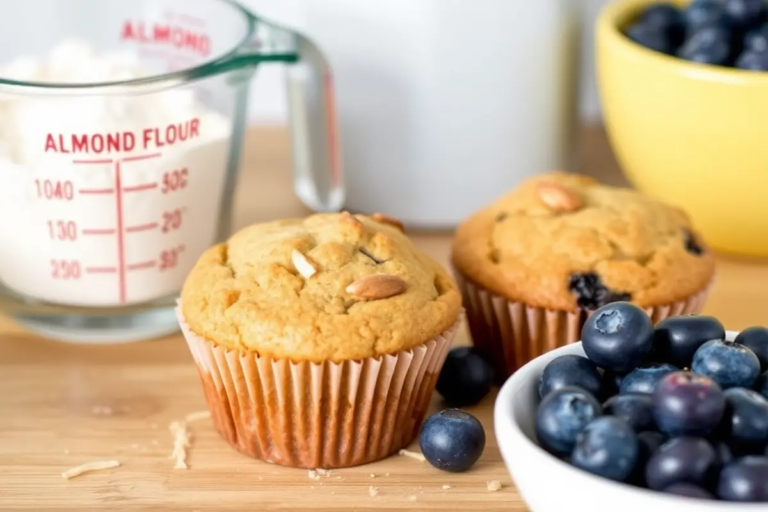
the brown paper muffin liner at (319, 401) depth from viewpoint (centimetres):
41.8
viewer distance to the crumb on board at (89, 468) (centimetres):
42.6
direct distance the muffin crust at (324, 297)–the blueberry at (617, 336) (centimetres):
7.5
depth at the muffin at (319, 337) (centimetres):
41.0
